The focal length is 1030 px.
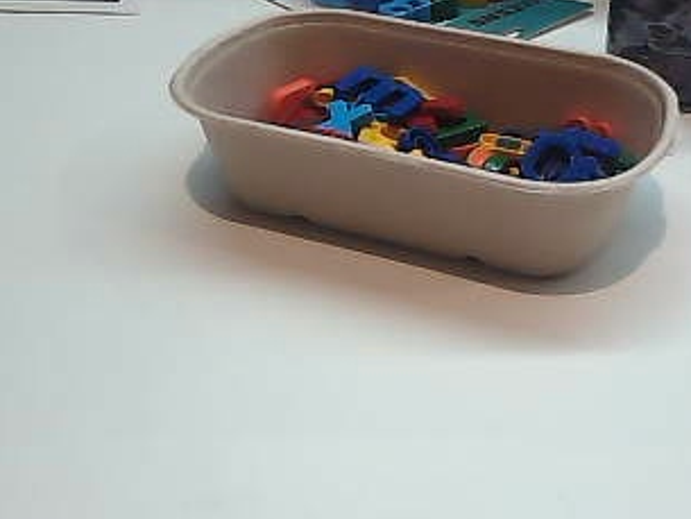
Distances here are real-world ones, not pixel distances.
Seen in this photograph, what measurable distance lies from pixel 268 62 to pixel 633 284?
7.19 inches

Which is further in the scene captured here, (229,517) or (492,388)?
(492,388)

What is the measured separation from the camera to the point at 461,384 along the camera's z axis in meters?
0.322

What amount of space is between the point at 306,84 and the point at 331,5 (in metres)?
0.149

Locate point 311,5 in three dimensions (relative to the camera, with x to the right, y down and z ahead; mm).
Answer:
(-19, -143, 582)

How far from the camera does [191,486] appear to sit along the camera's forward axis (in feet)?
0.958

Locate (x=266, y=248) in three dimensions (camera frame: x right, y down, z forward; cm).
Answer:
(-2.9, -0.4, 38.7)

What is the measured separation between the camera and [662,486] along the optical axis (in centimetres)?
28.5

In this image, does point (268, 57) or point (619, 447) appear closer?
point (619, 447)

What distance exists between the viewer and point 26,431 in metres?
0.312

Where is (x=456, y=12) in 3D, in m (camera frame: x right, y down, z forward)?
(0.062, -0.138, 0.566)

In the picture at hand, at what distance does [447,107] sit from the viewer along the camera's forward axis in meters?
0.425

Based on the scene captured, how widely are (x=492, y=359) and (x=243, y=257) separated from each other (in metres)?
0.104

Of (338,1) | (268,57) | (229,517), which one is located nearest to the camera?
(229,517)

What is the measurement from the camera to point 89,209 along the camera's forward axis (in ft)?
1.351

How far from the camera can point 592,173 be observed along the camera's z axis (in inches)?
13.73

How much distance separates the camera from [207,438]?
307 mm

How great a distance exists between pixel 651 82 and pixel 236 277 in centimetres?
17.3

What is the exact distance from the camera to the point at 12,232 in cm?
39.9

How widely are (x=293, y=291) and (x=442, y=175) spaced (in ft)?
0.224

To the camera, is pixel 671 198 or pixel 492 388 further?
pixel 671 198

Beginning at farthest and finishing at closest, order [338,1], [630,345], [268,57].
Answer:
[338,1] → [268,57] → [630,345]

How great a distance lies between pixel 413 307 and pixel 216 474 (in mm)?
94
